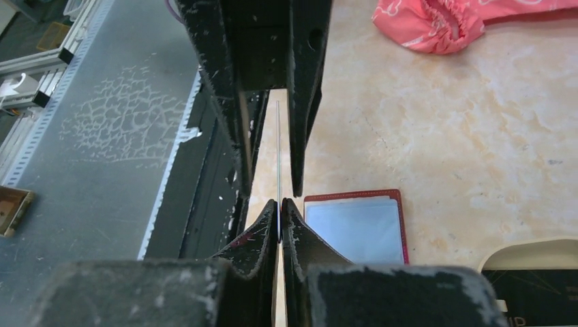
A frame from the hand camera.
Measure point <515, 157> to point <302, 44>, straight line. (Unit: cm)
26 centimetres.

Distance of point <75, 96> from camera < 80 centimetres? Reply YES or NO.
YES.

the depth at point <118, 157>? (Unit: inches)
19 inches.

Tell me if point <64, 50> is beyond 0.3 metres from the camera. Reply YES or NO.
YES.

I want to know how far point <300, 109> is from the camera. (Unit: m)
0.15 metres.

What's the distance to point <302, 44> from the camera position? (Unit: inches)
5 inches.

